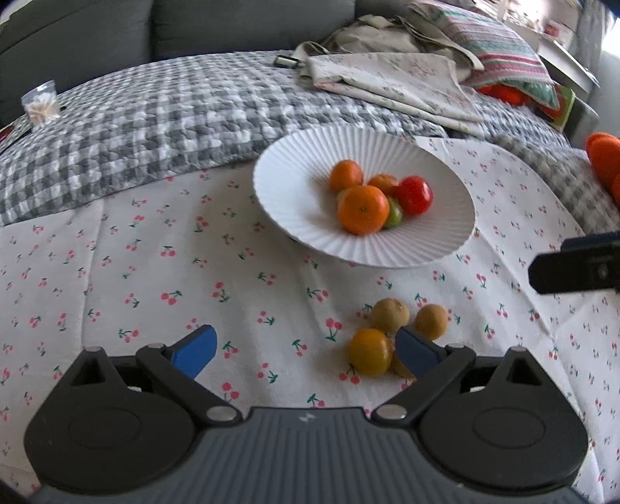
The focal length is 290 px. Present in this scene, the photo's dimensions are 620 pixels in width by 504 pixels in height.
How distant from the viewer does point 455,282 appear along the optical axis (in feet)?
0.765

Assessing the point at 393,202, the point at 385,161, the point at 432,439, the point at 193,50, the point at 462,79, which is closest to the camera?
the point at 432,439

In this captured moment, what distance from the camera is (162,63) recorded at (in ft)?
1.711

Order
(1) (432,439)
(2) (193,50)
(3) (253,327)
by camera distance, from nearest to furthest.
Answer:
1. (1) (432,439)
2. (3) (253,327)
3. (2) (193,50)

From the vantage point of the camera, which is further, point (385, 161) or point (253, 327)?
point (385, 161)

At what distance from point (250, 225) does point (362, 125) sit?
211 millimetres

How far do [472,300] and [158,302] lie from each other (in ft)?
0.864

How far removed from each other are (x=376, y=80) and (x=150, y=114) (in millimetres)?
348

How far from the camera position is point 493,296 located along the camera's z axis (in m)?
0.225

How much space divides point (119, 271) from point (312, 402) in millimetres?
196

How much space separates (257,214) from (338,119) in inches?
7.15

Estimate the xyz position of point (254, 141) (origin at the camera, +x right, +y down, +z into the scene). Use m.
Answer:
(-0.060, -0.139, 0.314)

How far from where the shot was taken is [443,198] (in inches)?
10.52

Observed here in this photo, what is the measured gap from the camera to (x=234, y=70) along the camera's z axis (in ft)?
1.420

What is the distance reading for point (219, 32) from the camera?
0.552 meters

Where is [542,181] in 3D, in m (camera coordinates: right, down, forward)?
(0.367, -0.122, 0.322)

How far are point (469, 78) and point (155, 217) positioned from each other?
2.203 ft

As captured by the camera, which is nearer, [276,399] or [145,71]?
[276,399]

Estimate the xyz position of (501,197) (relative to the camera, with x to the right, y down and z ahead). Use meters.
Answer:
(0.264, -0.085, 0.318)

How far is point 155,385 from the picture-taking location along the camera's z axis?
0.070 meters

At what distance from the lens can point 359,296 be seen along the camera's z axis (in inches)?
8.68

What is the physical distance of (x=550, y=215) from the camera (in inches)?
11.44

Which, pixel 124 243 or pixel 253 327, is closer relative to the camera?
pixel 253 327
